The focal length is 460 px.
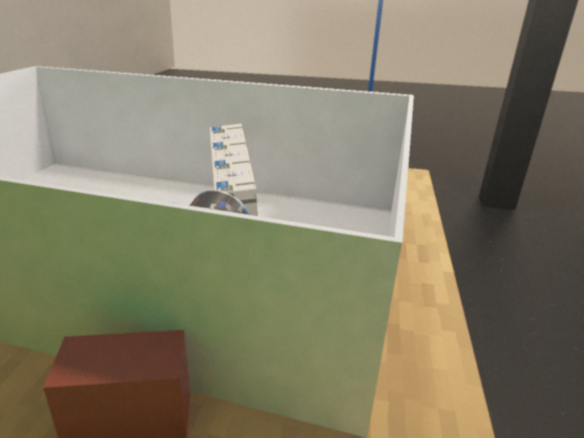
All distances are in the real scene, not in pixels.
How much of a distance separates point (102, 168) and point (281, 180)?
1.068 ft

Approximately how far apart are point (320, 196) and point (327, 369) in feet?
1.333

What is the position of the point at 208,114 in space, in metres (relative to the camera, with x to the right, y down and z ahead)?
(-0.128, -0.160, 0.688)

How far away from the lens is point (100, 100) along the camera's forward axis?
72.2cm

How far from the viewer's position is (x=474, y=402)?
379 millimetres

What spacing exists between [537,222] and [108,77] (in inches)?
76.25

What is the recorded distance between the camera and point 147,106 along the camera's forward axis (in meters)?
0.707

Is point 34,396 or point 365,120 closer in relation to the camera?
point 34,396

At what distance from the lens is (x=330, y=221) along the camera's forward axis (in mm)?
644

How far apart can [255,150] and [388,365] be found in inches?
15.59

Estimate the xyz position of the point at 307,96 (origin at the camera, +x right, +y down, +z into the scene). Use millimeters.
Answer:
(21, -172, 640)

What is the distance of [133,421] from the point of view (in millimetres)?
312

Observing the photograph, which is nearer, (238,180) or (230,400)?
(230,400)

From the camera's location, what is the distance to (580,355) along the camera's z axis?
1.330 meters

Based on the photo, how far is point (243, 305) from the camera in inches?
12.45

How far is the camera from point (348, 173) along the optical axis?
2.219 ft

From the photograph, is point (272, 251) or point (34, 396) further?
point (34, 396)
